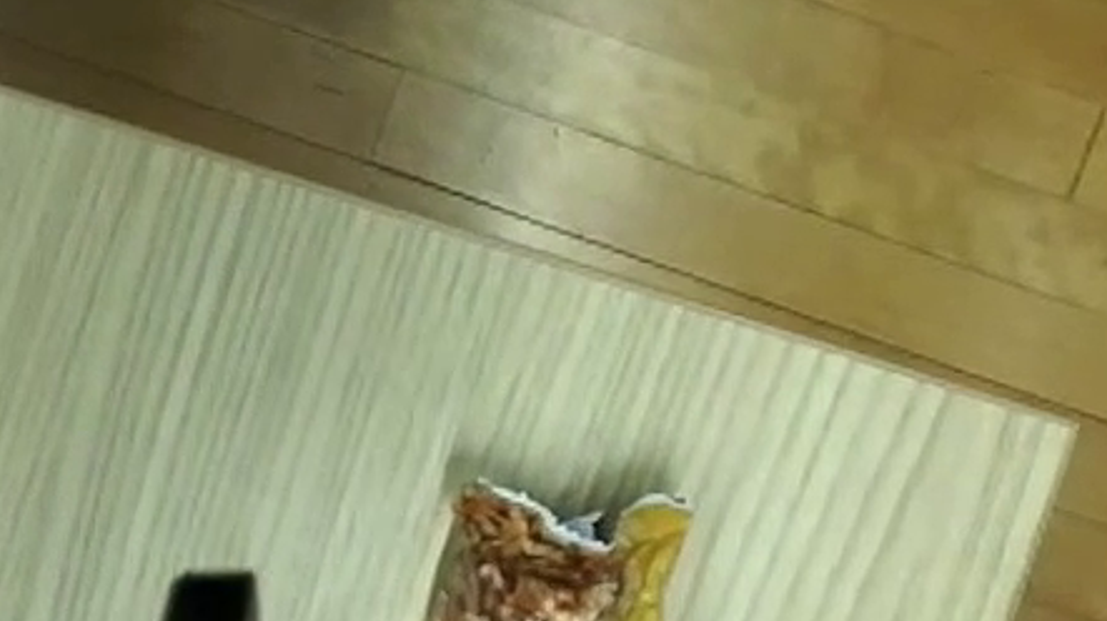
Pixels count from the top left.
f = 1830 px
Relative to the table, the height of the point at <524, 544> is 1.7 cm.
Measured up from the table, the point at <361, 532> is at 0.0 cm.
